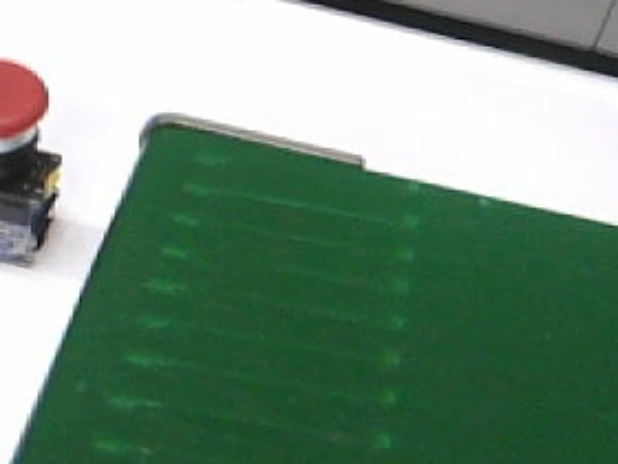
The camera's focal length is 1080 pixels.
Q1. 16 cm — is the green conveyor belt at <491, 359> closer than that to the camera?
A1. No

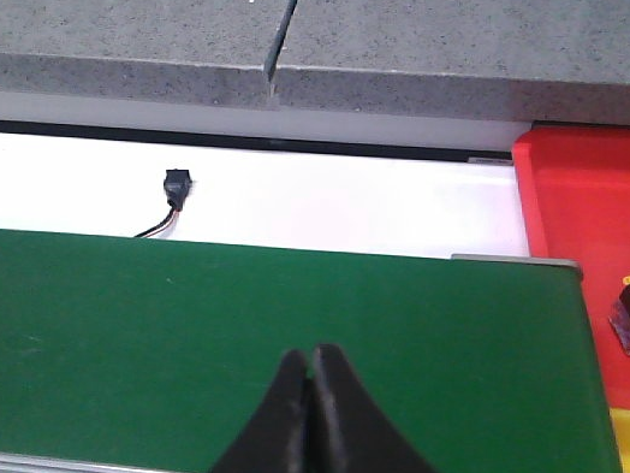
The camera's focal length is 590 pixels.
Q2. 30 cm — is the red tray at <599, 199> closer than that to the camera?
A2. No

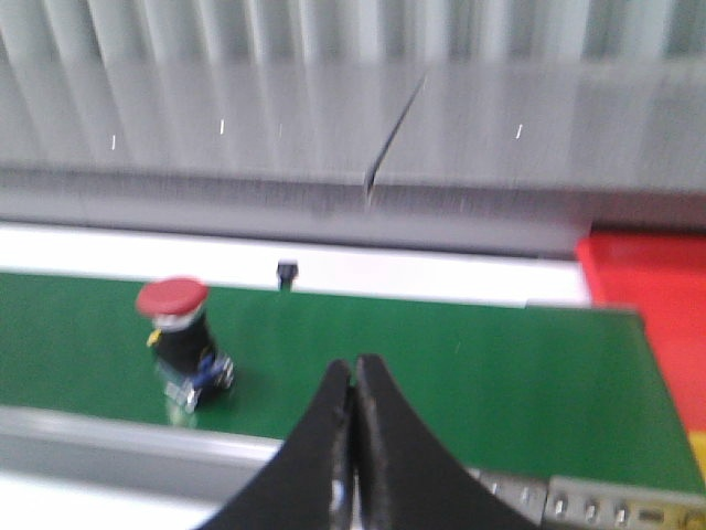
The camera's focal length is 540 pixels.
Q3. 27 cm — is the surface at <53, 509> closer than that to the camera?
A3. No

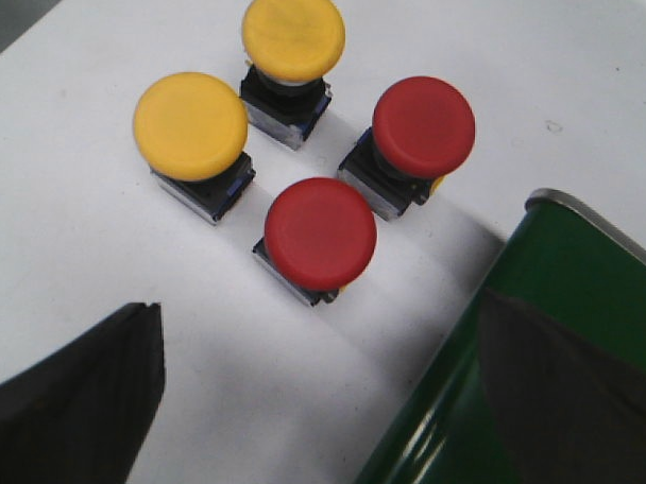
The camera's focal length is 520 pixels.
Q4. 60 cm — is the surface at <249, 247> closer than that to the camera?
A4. Yes

